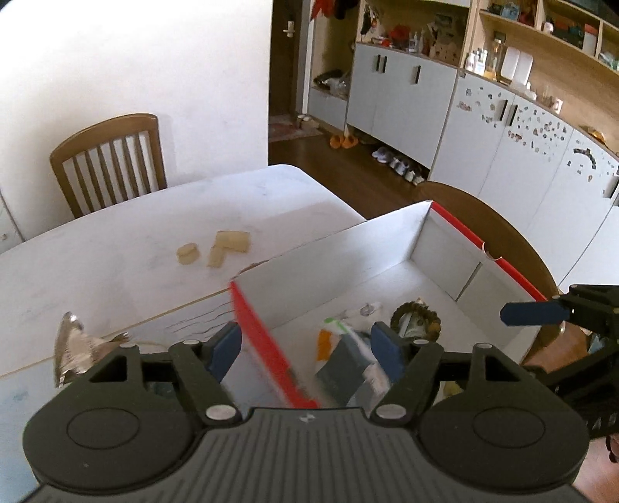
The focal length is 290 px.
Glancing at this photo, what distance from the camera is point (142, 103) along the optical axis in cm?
87.1

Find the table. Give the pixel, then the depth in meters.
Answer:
(116, 263), 0.378 meters

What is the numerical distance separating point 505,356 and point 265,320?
10.07 inches

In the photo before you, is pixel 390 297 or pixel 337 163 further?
pixel 337 163

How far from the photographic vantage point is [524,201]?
53.16 inches

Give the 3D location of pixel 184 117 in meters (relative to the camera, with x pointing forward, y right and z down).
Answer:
(1.022, -0.504, -0.586)

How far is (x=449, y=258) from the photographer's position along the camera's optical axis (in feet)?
1.177

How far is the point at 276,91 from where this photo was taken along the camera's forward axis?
8.690 ft

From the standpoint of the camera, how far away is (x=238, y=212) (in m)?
0.479

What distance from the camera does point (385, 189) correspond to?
6.717ft

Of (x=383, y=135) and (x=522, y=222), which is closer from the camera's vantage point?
(x=522, y=222)

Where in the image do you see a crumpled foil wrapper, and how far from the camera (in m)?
[73, 344], 0.234 m

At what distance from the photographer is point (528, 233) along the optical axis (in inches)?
55.07

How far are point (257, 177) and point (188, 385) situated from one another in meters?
0.538

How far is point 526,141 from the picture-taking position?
1198 millimetres

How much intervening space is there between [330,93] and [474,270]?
8.699ft

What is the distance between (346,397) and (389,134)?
7.388ft

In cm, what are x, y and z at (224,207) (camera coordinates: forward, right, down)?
(48.7, -14.2, -9.0)

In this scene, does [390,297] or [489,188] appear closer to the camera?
[390,297]

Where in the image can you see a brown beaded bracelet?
(416, 320)
